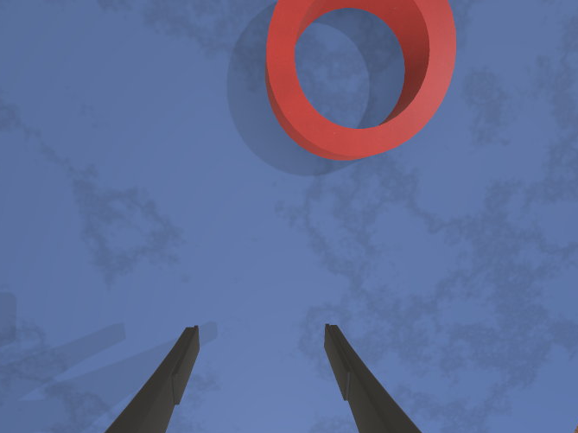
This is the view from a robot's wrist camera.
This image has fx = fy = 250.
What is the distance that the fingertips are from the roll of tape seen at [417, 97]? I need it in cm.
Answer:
approx. 15.7 centimeters
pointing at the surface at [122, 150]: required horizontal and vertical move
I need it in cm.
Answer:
left by 9.0 centimeters, up by 9.2 centimeters
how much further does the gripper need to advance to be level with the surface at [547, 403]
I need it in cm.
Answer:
approx. 6.7 centimeters
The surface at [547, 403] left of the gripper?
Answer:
no
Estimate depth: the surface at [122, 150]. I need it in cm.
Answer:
approx. 16.3 centimeters
